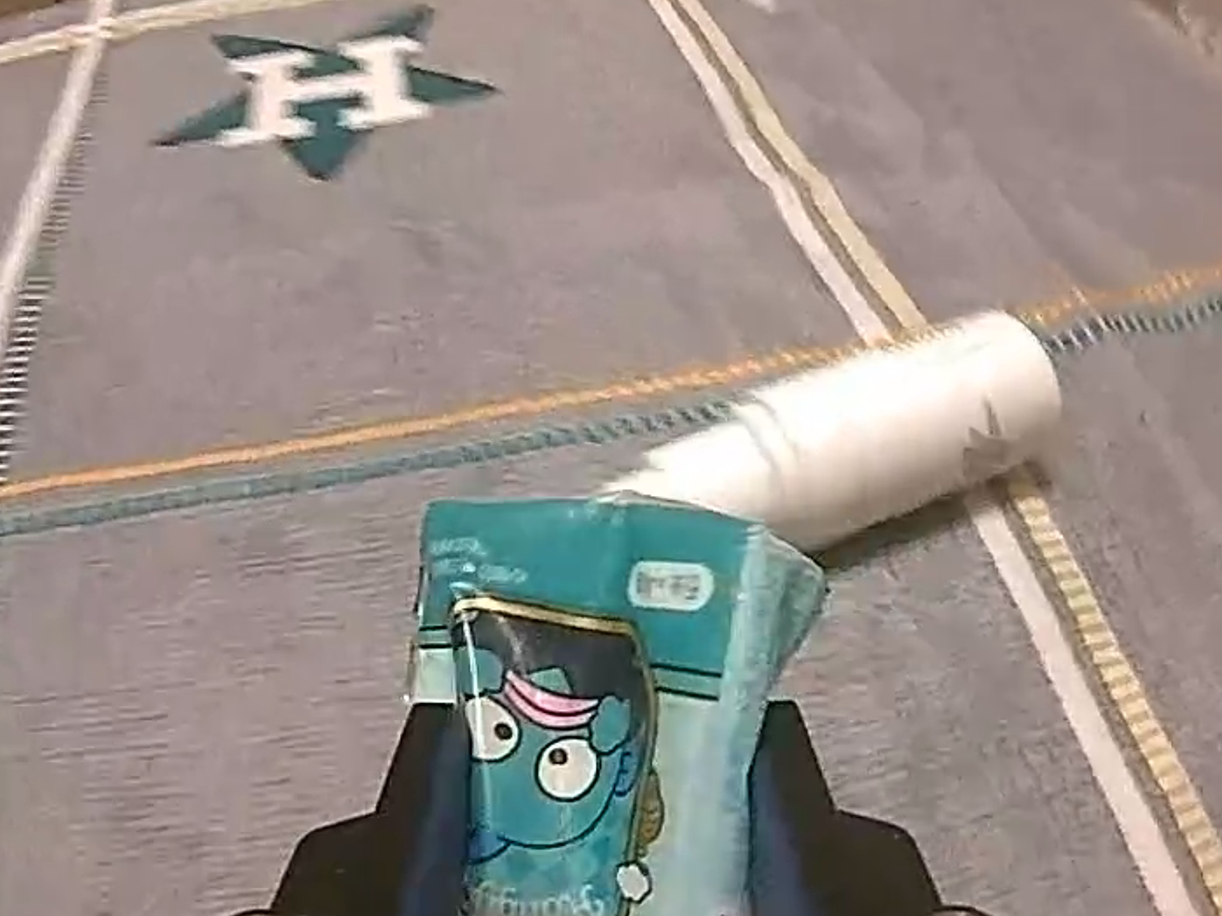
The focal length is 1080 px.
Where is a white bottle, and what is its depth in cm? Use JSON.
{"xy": [880, 423], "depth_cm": 18.1}
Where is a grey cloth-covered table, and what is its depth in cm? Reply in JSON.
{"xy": [268, 275], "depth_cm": 25.1}
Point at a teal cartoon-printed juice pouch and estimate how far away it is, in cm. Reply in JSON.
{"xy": [600, 799], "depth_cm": 10.9}
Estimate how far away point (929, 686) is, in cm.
17.5
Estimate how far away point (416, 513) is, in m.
0.201
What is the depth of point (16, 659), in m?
0.175
